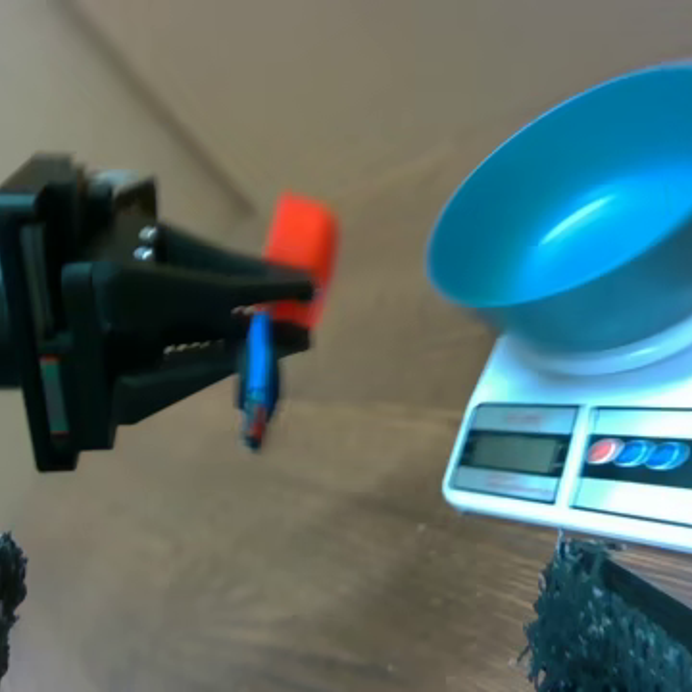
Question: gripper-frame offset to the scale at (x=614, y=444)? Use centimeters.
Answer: Right 15.7 centimeters, down 9.8 centimeters and forward 18.3 centimeters

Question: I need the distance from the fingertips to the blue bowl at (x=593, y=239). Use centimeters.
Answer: 35.5 centimeters

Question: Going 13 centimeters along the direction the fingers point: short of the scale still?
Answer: Yes

